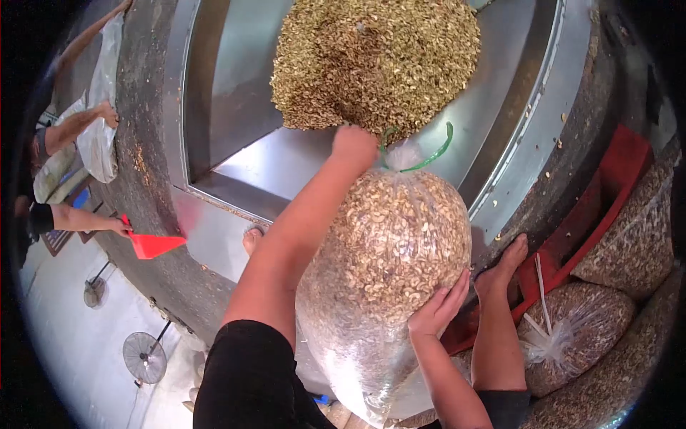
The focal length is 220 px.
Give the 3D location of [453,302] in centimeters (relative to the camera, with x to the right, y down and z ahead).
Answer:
(19.0, 16.2, 36.0)

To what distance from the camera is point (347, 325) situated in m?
0.40

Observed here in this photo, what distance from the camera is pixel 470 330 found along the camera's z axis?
0.66m

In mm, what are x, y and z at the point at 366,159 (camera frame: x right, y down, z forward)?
(25, -106, 409)

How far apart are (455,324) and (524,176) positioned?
1.970 feet

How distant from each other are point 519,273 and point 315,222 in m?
0.67

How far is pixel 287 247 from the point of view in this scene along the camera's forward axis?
10.96 inches

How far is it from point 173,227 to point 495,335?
1283 millimetres

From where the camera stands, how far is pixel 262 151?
0.79 m

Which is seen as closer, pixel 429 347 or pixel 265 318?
pixel 265 318

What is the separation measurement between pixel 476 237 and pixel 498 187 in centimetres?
15.4

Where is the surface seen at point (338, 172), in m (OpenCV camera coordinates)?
(-0.023, -0.072, 0.361)

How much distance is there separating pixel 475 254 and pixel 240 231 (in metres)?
0.75

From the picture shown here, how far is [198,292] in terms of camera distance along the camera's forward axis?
3.678 ft

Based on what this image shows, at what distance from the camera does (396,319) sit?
373 mm

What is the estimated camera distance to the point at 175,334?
1.73 metres

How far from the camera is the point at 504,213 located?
1.559 feet

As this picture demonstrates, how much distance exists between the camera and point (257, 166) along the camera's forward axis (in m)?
0.77

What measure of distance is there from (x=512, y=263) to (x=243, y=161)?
978 millimetres
